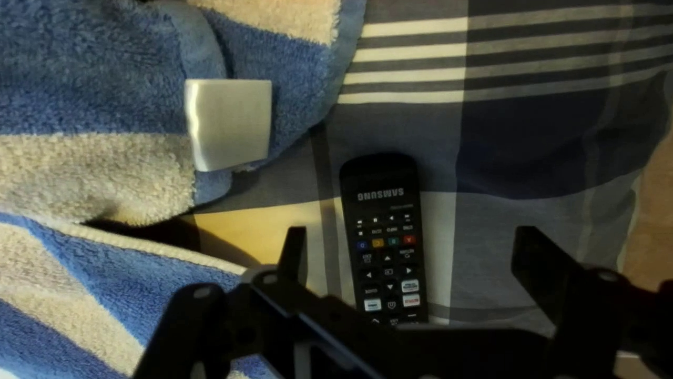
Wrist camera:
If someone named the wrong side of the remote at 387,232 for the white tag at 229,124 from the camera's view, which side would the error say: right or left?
right
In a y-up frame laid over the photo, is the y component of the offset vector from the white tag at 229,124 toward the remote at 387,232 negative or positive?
negative
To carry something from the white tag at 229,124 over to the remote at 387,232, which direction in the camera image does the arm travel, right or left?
right
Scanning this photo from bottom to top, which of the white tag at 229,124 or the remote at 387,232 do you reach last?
the white tag
